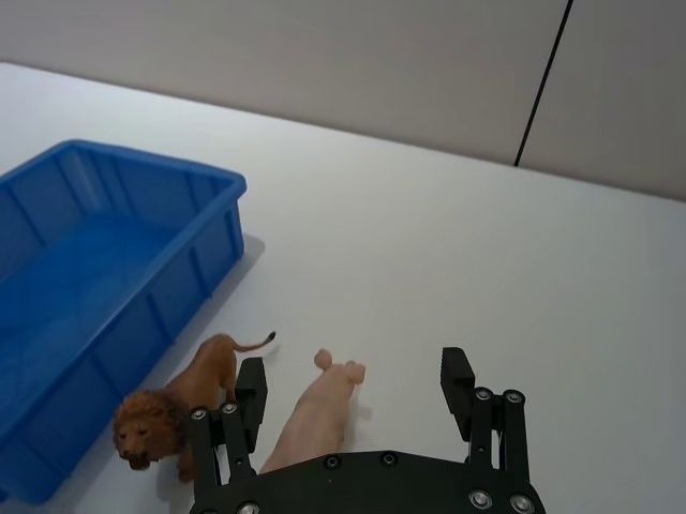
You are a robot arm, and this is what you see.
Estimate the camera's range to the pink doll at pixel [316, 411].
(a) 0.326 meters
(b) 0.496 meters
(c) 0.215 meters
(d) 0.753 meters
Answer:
c
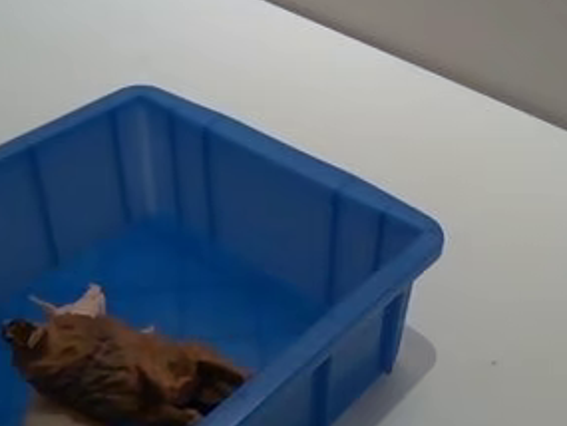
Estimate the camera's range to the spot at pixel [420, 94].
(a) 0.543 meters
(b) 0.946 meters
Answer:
a
